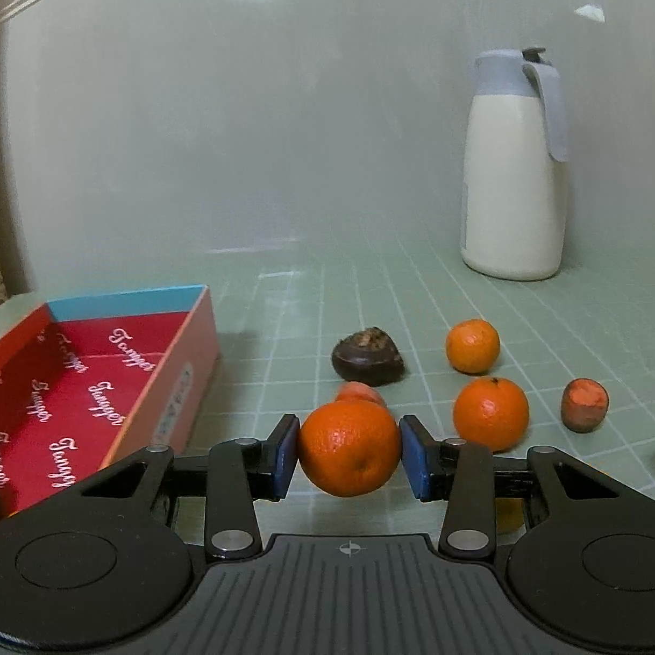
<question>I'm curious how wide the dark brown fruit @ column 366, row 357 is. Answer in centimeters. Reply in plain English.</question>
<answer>The estimated width of the dark brown fruit @ column 366, row 357 is 4.3 cm.</answer>
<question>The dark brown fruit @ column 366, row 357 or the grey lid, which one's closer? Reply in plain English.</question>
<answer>Between the grey lid and the dark brown fruit @ column 366, row 357, the one more in the foreground is the dark brown fruit.</answer>
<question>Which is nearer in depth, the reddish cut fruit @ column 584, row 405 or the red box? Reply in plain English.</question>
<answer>When the reddish cut fruit @ column 584, row 405 and the red box are compared by distance to the camera, the closer is the reddish cut fruit.</answer>
